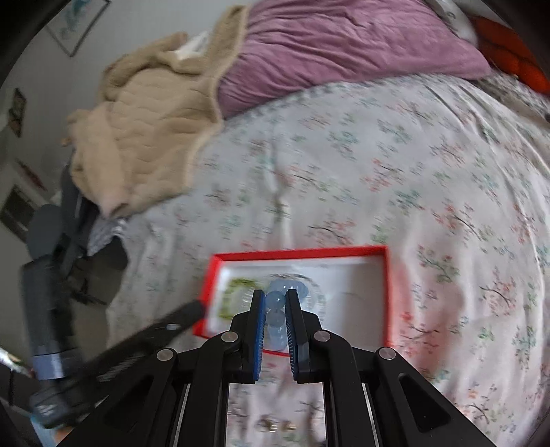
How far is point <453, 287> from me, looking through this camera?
~15.0 centimeters
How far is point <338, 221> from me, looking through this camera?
~24.4 centimeters
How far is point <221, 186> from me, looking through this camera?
~35.2 centimeters
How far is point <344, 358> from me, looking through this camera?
~6.3 centimeters
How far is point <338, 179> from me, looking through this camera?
~26.7 centimeters
